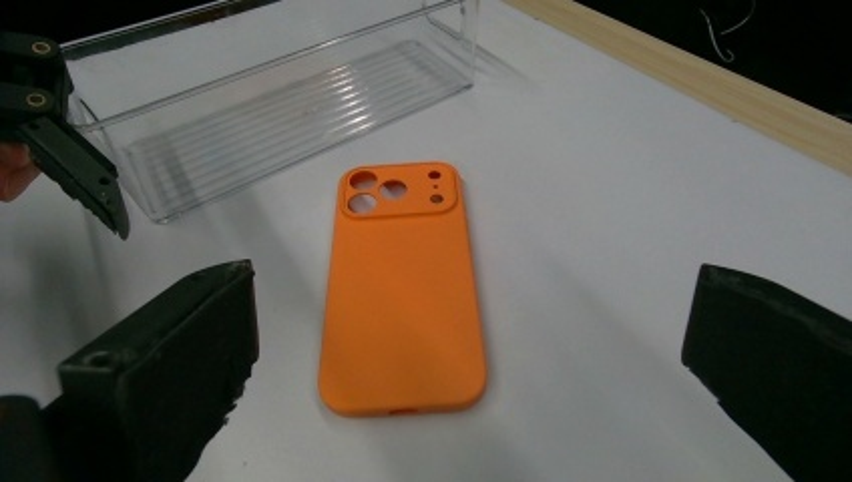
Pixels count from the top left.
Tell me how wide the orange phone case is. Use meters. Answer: approximately 0.074 metres
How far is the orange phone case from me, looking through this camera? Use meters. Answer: approximately 0.200 metres
